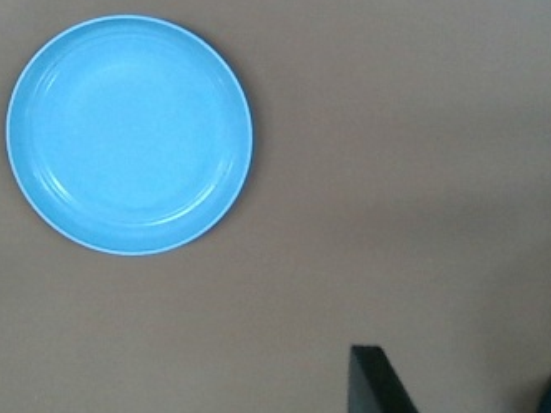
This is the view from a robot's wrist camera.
I'm about to grab the blue plate at [128, 131]. How wide is it? Report lengths in centimeters. 20.0
